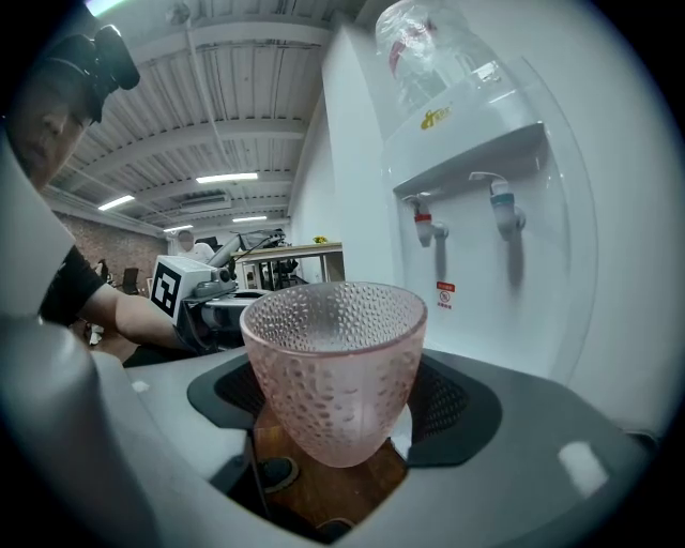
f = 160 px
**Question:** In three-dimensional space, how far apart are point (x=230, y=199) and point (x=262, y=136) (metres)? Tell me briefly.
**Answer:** The Euclidean distance from point (x=230, y=199) to point (x=262, y=136) measures 3.250 m.

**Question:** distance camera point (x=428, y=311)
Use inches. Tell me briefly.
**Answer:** The depth of point (x=428, y=311) is 11.5 in.

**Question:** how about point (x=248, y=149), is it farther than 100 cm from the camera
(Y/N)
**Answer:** Y

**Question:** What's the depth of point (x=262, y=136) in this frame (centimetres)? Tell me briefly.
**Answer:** The range from the camera to point (x=262, y=136) is 208.4 cm.

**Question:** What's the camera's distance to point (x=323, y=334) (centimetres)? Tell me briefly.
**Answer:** Point (x=323, y=334) lies at roughly 9.6 cm from the camera.

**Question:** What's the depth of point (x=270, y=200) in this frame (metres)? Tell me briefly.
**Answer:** The camera is separated from point (x=270, y=200) by 5.135 m.

